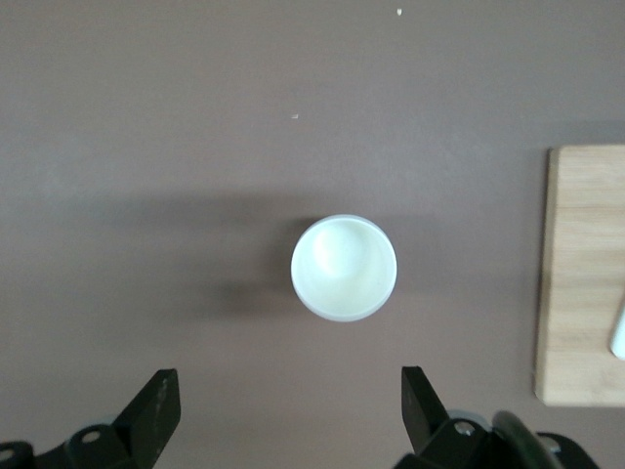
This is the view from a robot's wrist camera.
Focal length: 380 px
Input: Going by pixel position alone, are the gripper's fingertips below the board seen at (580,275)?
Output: Yes.
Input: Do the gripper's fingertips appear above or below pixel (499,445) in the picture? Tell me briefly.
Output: The gripper's fingertips appear above pixel (499,445) in the picture.
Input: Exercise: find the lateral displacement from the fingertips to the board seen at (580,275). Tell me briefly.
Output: 250 millimeters right.
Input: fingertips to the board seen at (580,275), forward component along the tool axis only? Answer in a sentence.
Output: The board seen at (580,275) is 170 millimeters ahead.
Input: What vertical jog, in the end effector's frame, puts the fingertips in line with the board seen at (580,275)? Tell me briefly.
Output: About 5 millimeters up.
